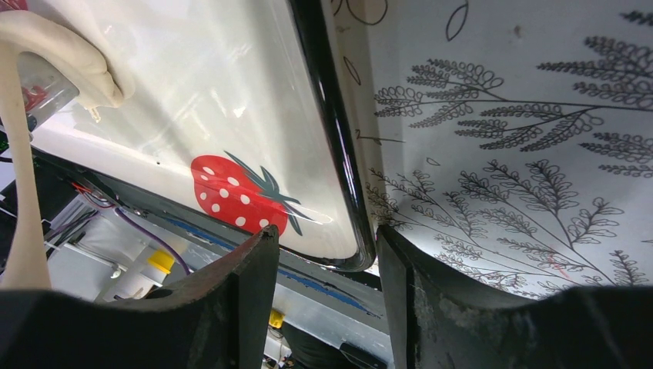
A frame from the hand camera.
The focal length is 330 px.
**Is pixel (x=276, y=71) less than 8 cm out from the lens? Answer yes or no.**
no

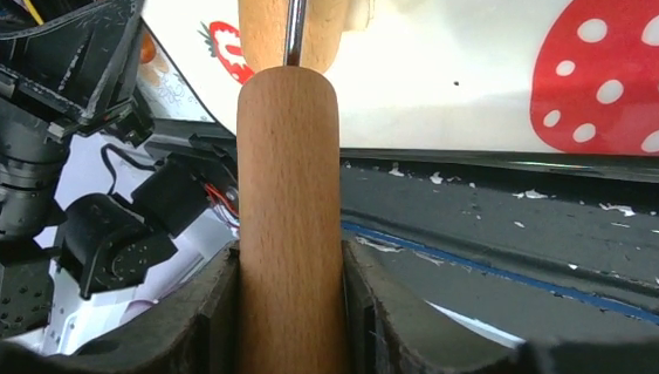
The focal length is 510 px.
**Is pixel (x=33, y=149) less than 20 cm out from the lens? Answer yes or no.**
no

